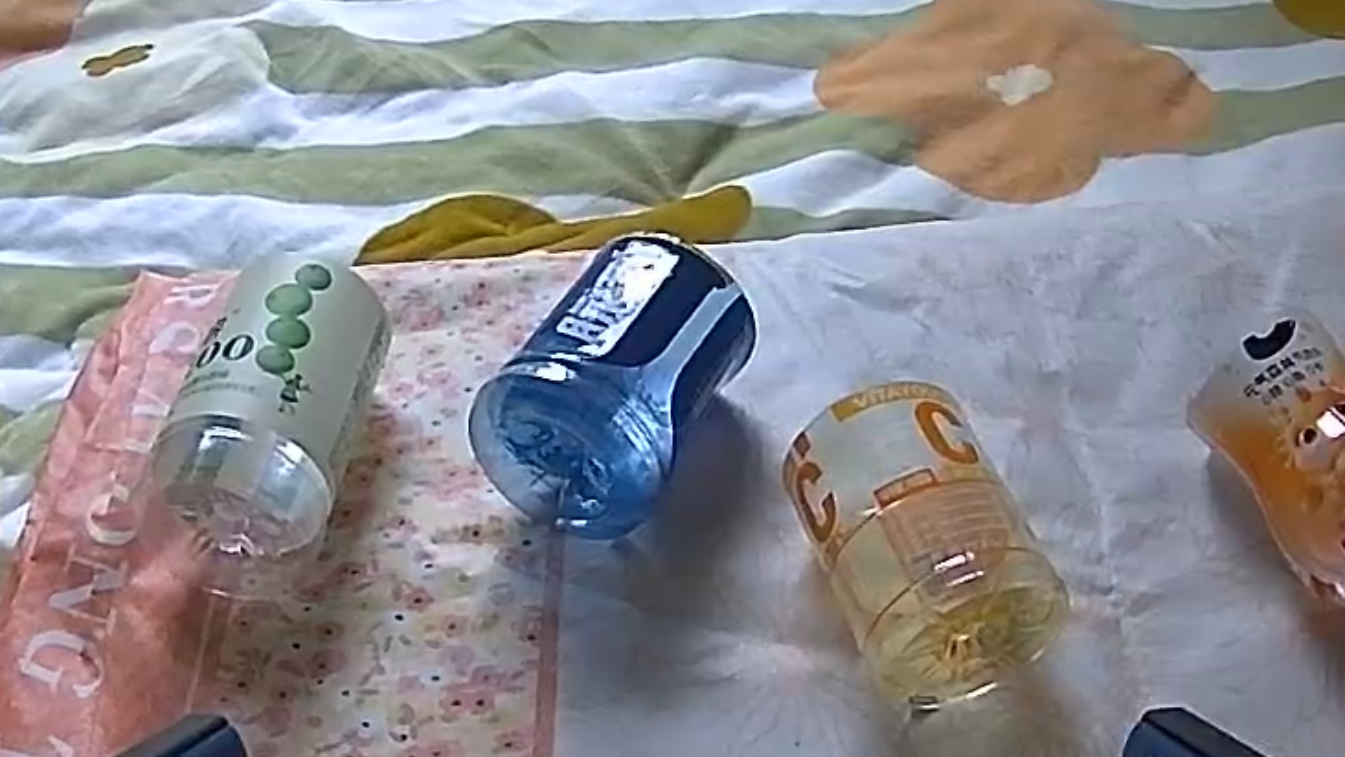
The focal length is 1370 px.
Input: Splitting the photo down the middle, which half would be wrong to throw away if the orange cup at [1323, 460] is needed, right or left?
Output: right
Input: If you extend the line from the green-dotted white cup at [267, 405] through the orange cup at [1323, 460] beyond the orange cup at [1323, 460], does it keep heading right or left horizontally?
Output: right
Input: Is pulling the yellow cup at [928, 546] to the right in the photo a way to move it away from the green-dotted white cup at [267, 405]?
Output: yes
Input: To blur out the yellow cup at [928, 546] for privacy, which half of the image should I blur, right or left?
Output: right
